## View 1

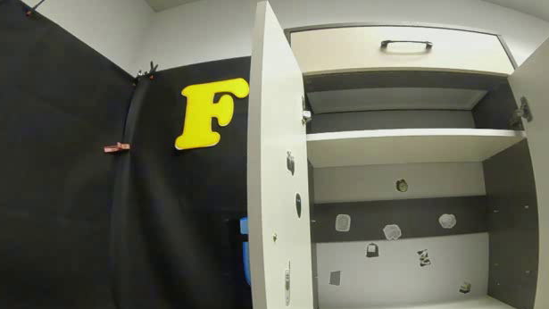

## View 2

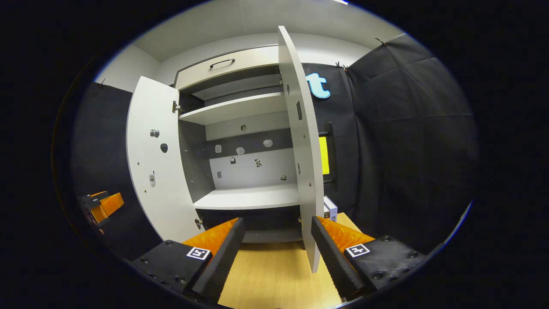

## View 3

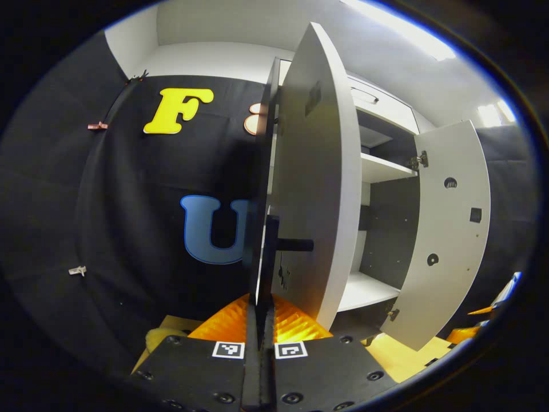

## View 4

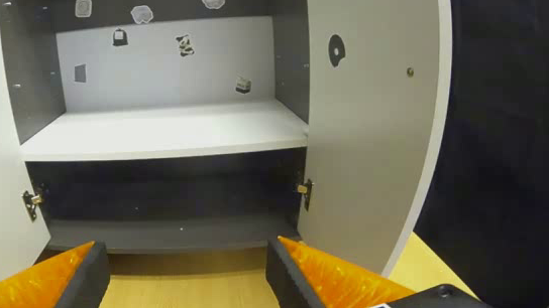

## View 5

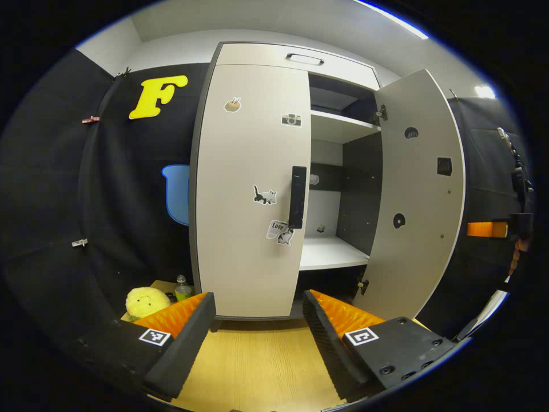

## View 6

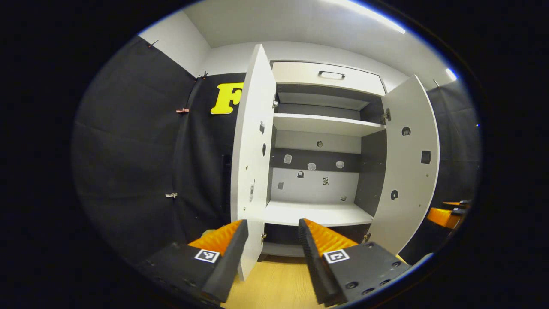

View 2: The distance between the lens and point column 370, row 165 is 854 millimetres.
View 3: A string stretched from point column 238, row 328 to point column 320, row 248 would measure 79 millimetres.
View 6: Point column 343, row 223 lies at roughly 432 millimetres from the camera.
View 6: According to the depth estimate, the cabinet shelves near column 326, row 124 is 500 millimetres from the camera.
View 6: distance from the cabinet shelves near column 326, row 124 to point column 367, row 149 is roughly 257 millimetres
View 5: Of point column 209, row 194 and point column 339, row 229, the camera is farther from point column 339, row 229.
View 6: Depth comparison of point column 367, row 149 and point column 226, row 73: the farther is point column 226, row 73.
